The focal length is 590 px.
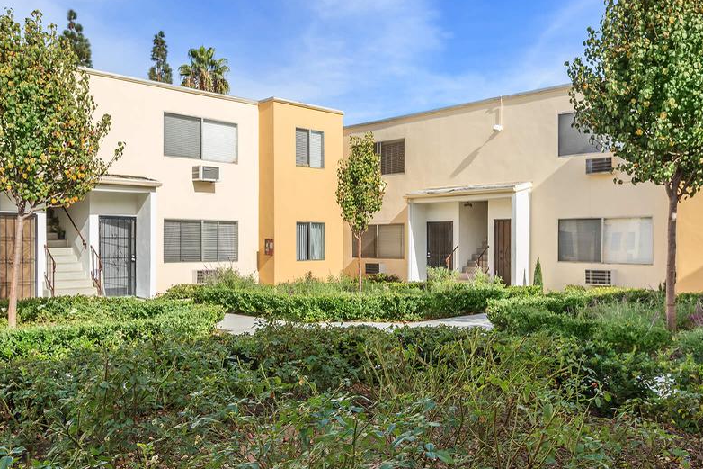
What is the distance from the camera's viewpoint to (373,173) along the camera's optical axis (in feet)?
56.7

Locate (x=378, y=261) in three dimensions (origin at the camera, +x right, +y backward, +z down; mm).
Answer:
(934, -21507, 982)

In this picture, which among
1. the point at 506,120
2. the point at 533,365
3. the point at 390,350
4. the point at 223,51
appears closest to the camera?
the point at 533,365

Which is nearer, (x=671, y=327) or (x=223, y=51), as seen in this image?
(x=671, y=327)

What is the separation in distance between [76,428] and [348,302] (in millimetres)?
10278

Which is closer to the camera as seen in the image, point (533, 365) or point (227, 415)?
point (227, 415)

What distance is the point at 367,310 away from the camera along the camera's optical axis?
1366 cm

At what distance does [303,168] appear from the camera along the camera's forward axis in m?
18.9

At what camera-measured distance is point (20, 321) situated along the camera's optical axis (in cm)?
1034

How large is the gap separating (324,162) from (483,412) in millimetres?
16784

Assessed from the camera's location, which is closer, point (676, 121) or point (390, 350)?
point (390, 350)

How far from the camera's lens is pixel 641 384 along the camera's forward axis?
5.44 m

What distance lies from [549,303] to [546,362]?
7429 millimetres

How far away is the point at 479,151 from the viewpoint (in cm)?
1927

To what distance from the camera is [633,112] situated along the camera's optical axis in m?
9.38

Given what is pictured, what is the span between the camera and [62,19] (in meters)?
35.5

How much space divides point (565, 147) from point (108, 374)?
16029mm

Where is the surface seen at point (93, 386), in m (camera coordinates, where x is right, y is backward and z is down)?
(-1.68, -3.73, 0.98)

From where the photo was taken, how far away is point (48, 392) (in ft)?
13.3

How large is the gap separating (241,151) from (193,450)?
1578 centimetres

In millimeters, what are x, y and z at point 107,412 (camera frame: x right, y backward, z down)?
(-1510, -3558, 1100)

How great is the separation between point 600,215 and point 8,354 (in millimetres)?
14870

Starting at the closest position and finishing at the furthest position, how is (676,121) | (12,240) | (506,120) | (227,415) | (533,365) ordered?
(227,415)
(533,365)
(676,121)
(12,240)
(506,120)
